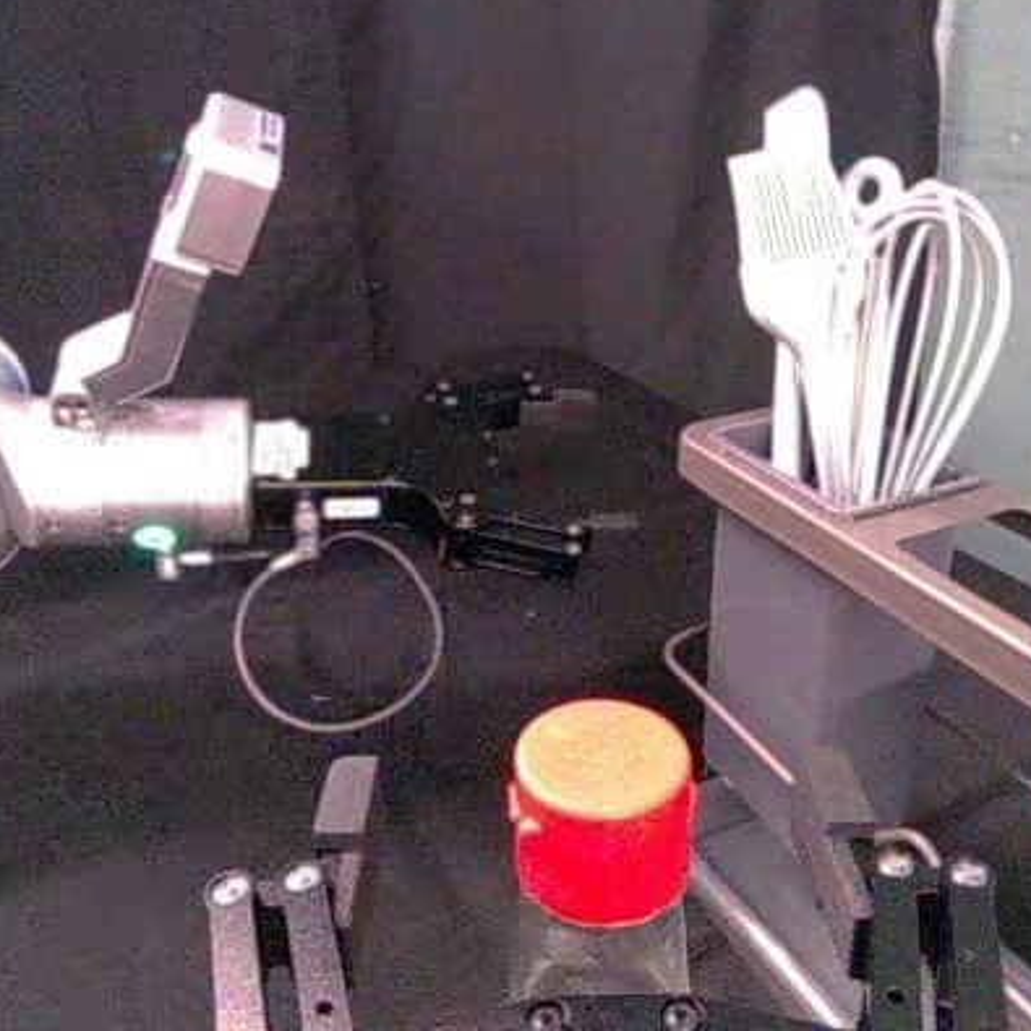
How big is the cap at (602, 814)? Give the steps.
True size ≈ 3.5 cm
Edges: (602, 700), (602, 925)
Apparent size = 925 - 700 = 225 px
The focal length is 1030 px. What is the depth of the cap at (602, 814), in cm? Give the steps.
Depth = focal length · true size / apparent size = 1030 · 3.5 / 225 = 16.0 cm
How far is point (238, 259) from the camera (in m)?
0.319
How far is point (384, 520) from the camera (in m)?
0.411
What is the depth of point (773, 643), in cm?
30.5
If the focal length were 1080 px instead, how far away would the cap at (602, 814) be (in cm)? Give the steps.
Depth = focal length · true size / apparent size = 1080 · 3.5 / 225 = 16.8 cm
